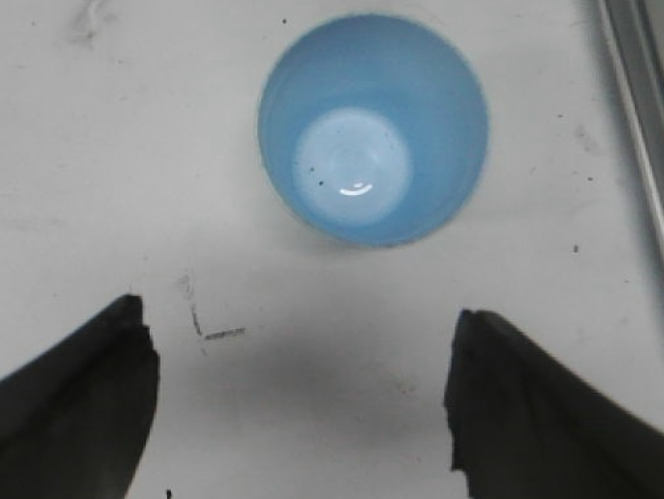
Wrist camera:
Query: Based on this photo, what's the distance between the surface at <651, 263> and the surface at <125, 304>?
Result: 0.248 meters
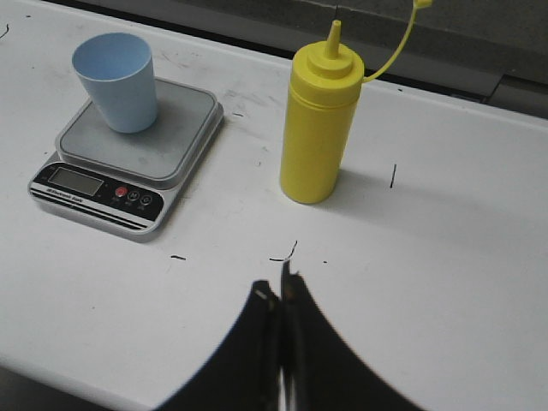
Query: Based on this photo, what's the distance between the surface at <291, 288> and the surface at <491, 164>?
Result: 0.491 meters
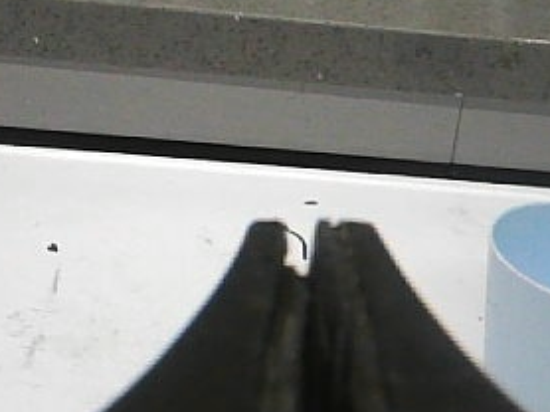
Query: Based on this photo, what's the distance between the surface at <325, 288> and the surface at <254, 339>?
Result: 0.021 meters
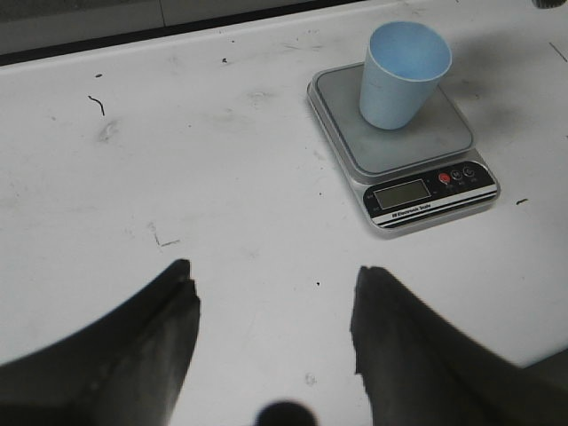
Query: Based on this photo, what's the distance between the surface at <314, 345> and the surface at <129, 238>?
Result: 0.196 meters
